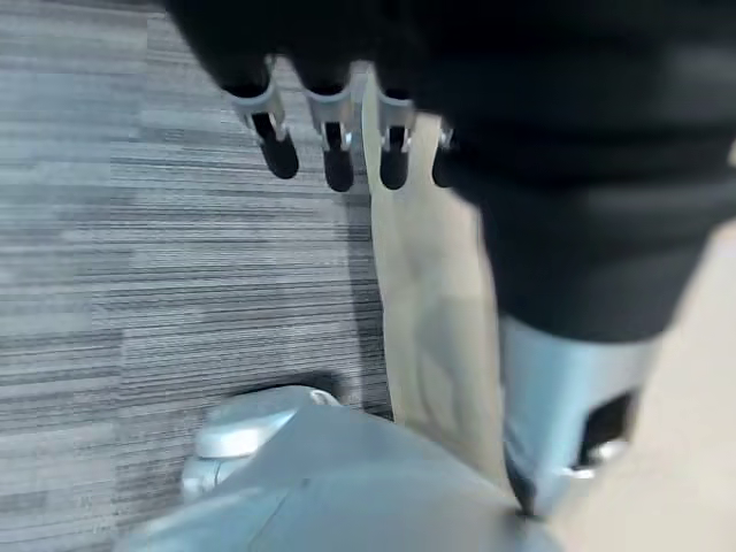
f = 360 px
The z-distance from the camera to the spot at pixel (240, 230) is 63.3 cm.
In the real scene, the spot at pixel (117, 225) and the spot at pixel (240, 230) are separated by 18.8 cm, point to point.
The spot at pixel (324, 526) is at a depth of 12.3 cm.
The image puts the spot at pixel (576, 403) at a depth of 6.8 cm.
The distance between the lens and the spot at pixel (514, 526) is 10.4 cm.
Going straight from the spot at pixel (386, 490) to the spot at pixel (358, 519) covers 1.5 cm.
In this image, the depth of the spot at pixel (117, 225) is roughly 58.7 cm.
